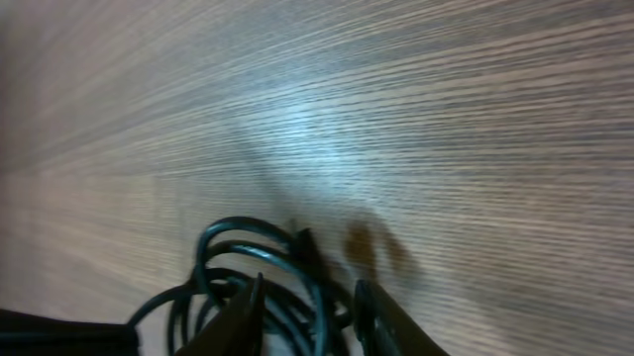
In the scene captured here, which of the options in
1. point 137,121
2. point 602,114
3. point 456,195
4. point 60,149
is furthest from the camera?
point 60,149

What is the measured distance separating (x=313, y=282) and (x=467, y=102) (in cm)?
9.9

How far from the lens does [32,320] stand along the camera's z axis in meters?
0.153

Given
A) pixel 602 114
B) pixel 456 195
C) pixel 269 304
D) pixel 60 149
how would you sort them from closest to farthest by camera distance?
pixel 602 114, pixel 456 195, pixel 269 304, pixel 60 149

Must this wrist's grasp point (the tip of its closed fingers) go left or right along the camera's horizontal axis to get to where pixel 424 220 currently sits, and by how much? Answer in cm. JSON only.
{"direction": "right", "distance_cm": 4.8}

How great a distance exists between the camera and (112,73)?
1.007 ft

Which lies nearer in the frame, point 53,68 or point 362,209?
point 362,209

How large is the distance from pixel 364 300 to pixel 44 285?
1.771 ft

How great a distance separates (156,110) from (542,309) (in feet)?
0.908

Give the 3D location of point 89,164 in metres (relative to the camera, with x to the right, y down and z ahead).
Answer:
(-0.241, -0.014, 0.343)

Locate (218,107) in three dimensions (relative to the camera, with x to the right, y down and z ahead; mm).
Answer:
(-64, -47, 216)

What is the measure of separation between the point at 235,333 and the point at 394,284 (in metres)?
0.099

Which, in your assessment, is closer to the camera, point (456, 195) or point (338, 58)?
point (456, 195)

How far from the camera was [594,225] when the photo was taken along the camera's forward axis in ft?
0.344

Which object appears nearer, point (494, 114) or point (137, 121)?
point (494, 114)

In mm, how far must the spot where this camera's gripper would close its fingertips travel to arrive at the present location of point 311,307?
84

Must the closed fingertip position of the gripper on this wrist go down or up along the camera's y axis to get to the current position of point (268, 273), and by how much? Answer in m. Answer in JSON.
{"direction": "down", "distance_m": 0.022}

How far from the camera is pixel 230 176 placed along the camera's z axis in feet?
0.688

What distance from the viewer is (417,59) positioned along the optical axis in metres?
0.138

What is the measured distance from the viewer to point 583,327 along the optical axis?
0.352 ft

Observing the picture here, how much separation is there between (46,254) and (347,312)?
1.567 ft

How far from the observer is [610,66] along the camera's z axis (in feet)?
0.335

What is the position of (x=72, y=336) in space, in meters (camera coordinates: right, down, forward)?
(-0.116, 0.077, 0.153)

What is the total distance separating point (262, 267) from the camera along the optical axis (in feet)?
0.633

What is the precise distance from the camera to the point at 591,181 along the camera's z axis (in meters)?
0.105

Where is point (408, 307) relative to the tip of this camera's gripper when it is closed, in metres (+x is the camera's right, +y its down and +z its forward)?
(0.042, 0.023, 0.048)

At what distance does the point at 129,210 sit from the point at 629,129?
13.10 inches
